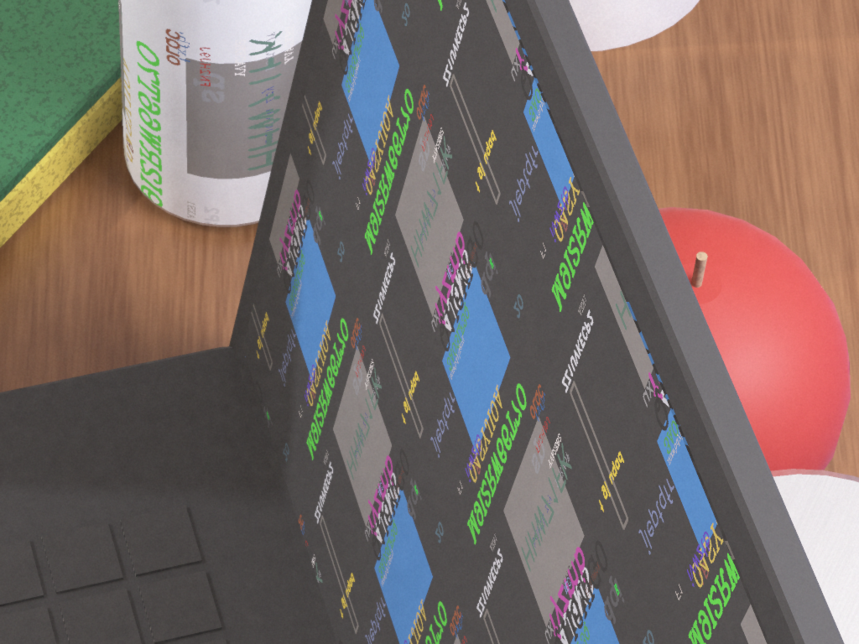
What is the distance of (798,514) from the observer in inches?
25.26

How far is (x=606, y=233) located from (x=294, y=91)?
17.8 cm

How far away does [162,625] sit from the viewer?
0.730m

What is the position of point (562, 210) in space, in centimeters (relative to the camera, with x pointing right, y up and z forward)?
(2.4, 2.0, 56.1)

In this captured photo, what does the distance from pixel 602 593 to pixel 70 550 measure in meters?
0.212

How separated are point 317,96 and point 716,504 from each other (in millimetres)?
207

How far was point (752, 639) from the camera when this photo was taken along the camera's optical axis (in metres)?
0.504

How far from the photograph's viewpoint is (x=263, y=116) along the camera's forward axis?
0.779 metres

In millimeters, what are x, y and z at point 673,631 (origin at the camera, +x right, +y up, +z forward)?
(41, -53, 534)

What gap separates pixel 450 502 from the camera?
63.6 cm

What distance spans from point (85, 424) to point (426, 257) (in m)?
0.159

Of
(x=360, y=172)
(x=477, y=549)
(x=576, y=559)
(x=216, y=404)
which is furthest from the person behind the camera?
(x=216, y=404)

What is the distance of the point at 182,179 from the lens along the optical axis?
2.621ft

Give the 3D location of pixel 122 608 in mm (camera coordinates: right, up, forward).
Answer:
(-72, -67, 732)

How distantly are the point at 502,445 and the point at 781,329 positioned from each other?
134 millimetres

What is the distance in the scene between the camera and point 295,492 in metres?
0.740

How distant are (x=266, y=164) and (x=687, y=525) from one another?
0.294 m

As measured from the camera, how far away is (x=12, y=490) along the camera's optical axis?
75.1 cm

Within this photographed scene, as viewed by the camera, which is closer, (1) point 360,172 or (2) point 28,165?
(1) point 360,172

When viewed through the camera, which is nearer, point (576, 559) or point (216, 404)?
point (576, 559)

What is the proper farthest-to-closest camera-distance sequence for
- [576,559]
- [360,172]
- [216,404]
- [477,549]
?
[216,404], [360,172], [477,549], [576,559]

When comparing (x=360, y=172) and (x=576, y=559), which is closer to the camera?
(x=576, y=559)

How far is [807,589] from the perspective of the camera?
1.627 feet
